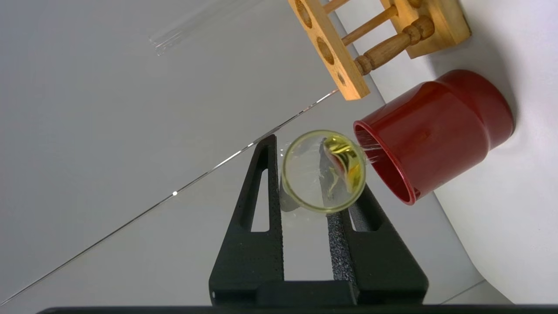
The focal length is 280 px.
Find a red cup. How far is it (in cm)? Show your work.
Position in the image: (438, 127)
Edge pixels: (411, 89), (463, 172)
Size in pixels = sqrt((463 - 411)^2 + (172 - 89)^2) = 98 px
Real size ≈ 7.4 cm
Depth = focal length * real size / size in pixels = 280 * 7.4 / 98 = 21.1 cm
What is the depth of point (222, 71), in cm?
39.8
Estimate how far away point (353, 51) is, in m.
0.407
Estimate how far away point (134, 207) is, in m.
0.433
